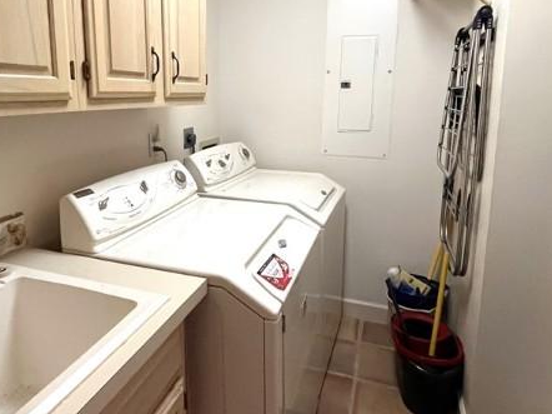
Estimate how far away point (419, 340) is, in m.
1.851
